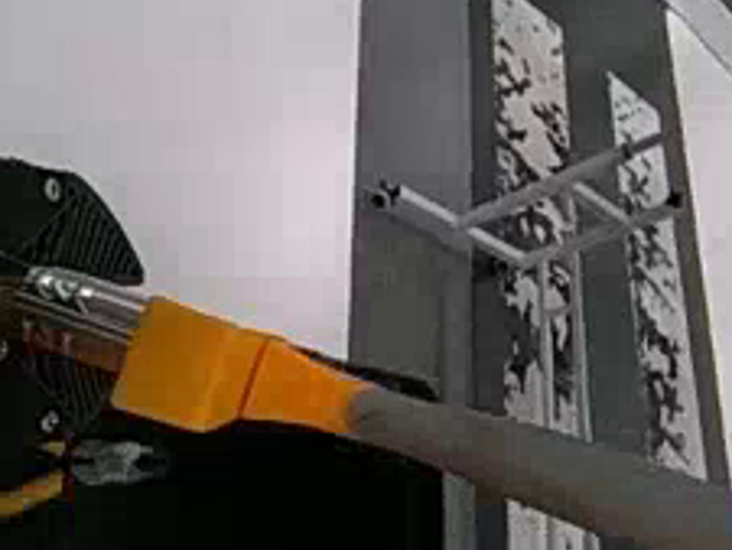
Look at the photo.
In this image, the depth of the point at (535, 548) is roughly 1.75 meters.
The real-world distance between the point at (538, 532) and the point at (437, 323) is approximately 0.60 meters.
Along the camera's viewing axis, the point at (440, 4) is 2.15 meters out.
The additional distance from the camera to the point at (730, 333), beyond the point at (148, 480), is 0.65 meters.
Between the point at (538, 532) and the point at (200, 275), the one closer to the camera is the point at (200, 275).
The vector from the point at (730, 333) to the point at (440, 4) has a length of 1.46 meters.
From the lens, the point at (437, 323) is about 1.75 meters away.
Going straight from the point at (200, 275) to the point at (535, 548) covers 1.56 meters.
